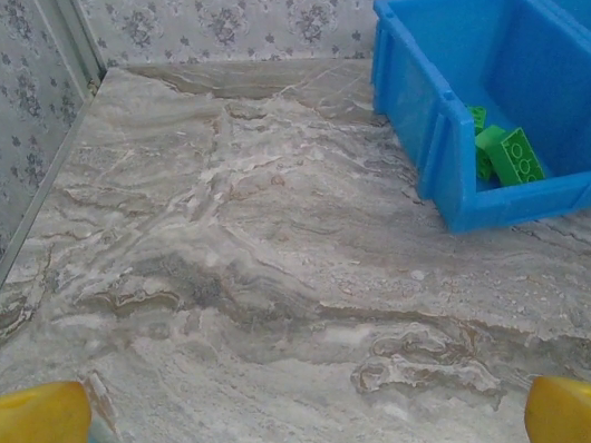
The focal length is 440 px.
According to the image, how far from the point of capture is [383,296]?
352 millimetres

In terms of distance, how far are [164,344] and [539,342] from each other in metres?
0.28

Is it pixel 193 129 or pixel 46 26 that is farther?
pixel 46 26

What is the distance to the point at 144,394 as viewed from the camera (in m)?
0.31

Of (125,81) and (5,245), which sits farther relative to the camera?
(125,81)

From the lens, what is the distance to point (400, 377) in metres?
0.31

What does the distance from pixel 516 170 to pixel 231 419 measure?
309 mm

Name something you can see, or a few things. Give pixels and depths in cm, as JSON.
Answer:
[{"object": "bin", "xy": [444, 184], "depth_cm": 36.0}]

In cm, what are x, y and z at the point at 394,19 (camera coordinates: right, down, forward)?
(9.1, -18.6, 40.7)

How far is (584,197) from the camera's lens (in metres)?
0.34

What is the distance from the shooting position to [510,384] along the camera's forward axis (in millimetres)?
302

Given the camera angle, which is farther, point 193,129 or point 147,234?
point 193,129

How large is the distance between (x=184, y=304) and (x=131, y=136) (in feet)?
0.78

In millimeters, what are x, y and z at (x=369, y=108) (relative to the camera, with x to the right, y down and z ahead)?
(86, -131, 512)

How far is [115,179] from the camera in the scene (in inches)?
17.90

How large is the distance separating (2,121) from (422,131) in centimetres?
43.2

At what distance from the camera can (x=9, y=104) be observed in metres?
0.48

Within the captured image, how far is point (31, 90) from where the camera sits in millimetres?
517
